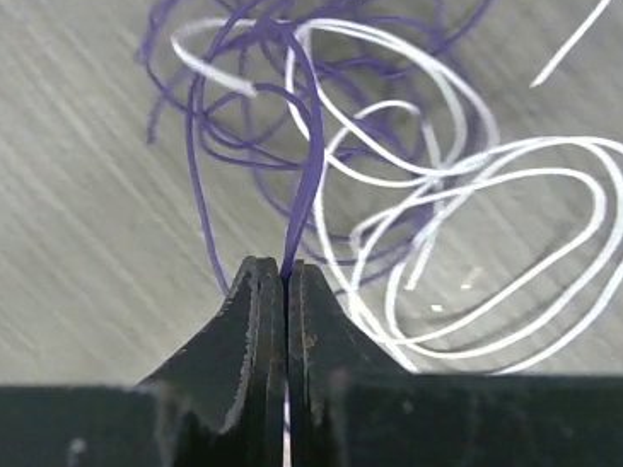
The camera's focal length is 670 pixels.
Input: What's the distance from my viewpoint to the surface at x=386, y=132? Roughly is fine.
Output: 25 cm from the camera.
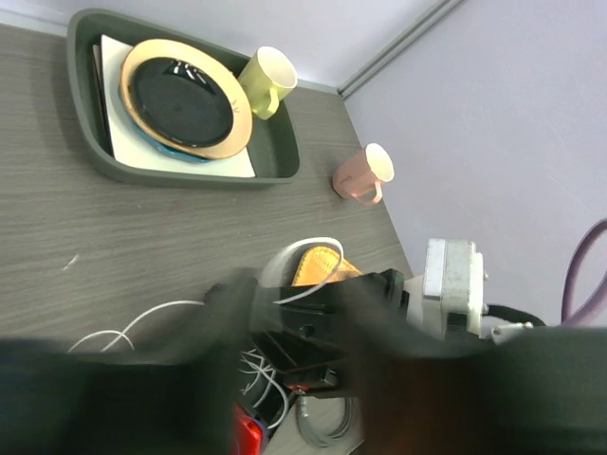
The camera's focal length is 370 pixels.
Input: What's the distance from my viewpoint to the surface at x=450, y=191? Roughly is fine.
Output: 83 cm from the camera.
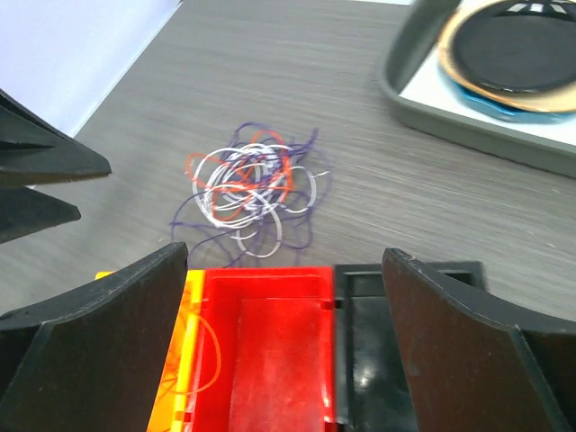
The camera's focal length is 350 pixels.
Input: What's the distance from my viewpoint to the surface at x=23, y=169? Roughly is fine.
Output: 21 cm from the camera.
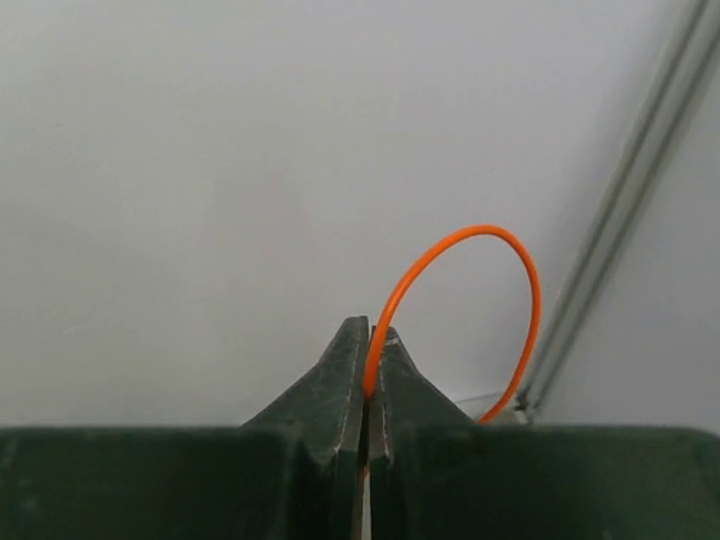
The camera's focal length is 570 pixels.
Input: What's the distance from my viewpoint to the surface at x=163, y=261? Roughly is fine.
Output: 48 cm from the camera.
